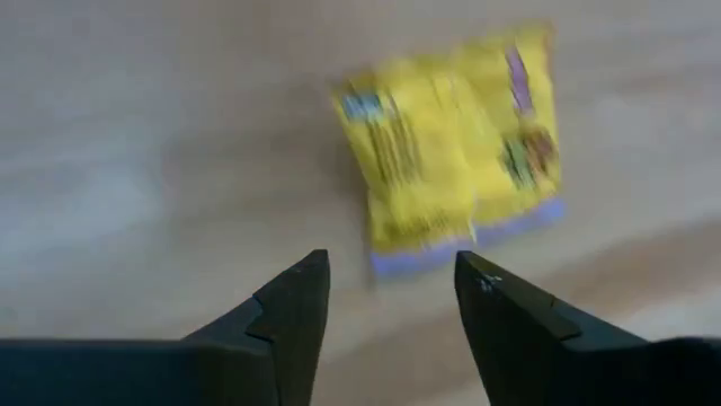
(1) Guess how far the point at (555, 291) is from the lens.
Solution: 16.7 cm
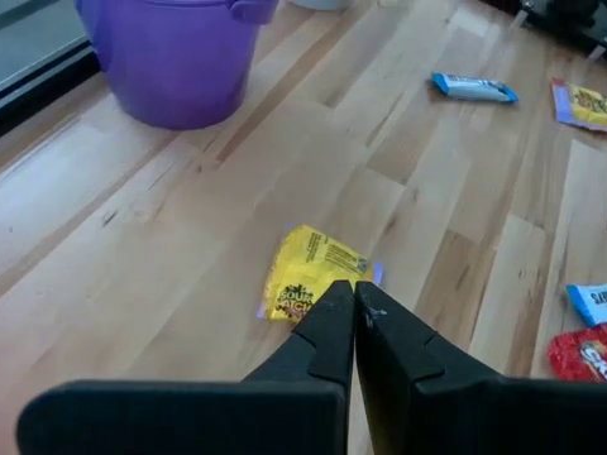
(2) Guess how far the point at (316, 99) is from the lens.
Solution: 38.2 cm
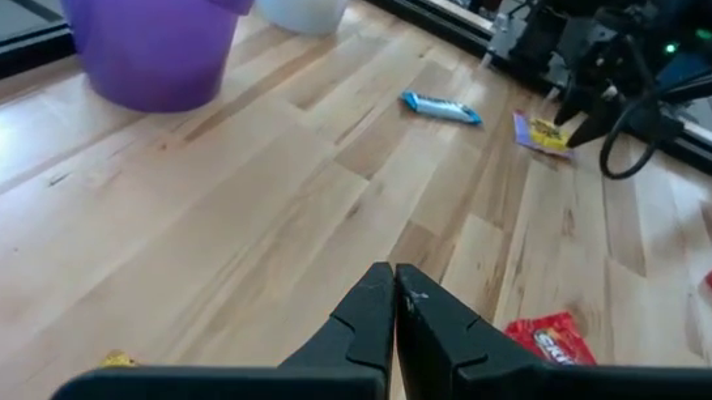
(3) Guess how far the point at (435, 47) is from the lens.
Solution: 61.8 cm
